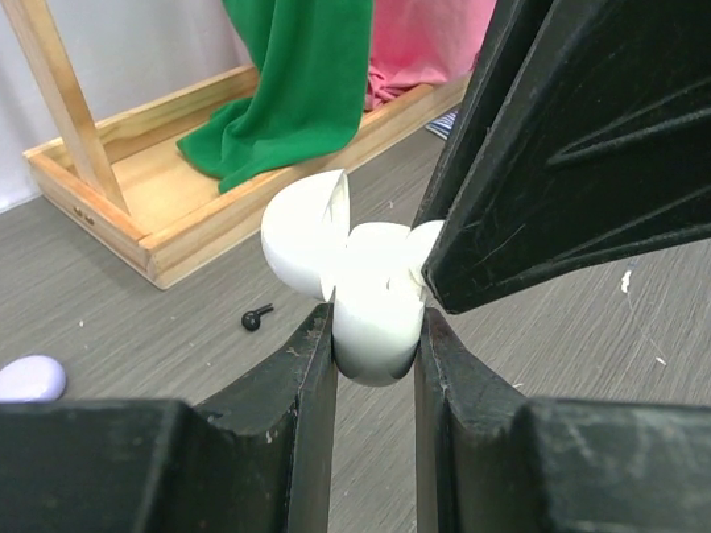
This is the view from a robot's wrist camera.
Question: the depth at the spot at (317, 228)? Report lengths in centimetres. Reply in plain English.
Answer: I'd estimate 11.5 centimetres.

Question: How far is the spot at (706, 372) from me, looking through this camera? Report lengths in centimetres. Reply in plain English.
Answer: 39.7 centimetres from the camera.

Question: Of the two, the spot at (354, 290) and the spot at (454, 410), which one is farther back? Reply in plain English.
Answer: The spot at (354, 290), by depth.

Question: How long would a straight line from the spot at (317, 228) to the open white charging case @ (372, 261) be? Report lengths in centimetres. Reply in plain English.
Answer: The distance is about 1.4 centimetres.

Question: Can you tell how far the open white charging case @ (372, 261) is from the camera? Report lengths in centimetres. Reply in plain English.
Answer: 11.7 centimetres or so.

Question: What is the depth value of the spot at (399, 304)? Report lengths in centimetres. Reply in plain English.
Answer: It's 10.9 centimetres away.

